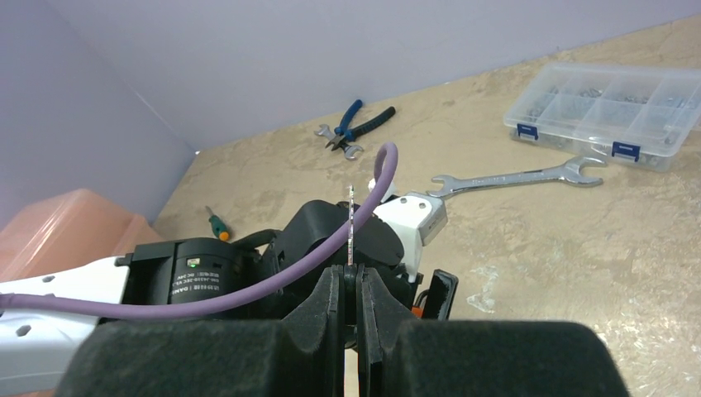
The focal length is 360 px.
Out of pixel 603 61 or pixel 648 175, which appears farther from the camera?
pixel 603 61

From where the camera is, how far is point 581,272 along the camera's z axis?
0.379 m

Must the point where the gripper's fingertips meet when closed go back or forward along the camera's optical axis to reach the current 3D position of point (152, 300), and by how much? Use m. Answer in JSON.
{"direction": "forward", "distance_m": 0.052}

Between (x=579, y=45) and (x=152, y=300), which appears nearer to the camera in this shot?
(x=152, y=300)

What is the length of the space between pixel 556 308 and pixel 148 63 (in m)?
0.923

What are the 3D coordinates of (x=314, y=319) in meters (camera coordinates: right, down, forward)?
(-0.010, 0.028, 0.085)

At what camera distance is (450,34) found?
2.083 ft

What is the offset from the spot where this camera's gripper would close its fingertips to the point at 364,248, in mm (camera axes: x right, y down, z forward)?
(6, 0, 63)

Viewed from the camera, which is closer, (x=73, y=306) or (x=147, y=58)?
(x=73, y=306)

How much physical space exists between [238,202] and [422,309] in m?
0.537

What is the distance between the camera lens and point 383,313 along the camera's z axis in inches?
3.51

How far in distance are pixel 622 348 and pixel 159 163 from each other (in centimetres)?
99.5

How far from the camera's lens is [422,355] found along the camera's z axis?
1.27 inches

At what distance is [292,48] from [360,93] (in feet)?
0.540

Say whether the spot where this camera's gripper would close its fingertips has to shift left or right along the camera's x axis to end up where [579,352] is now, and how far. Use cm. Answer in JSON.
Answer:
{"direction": "right", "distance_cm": 2.2}

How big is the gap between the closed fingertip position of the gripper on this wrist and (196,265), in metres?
0.118

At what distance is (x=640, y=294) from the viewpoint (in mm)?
344

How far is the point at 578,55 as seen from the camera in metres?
0.593

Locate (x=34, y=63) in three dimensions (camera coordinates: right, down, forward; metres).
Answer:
(-0.644, -0.279, 0.708)

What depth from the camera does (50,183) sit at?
70.7cm

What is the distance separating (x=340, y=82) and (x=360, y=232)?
60.4 centimetres

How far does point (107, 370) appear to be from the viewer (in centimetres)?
3.1

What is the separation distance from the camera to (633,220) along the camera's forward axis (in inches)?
15.33

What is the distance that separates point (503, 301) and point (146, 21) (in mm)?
837

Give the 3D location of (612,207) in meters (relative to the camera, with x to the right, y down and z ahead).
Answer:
(0.293, 0.004, 0.408)

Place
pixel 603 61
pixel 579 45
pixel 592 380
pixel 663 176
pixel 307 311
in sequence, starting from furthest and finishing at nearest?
pixel 579 45 > pixel 603 61 > pixel 663 176 > pixel 307 311 > pixel 592 380

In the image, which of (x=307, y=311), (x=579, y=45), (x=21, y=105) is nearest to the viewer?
(x=307, y=311)
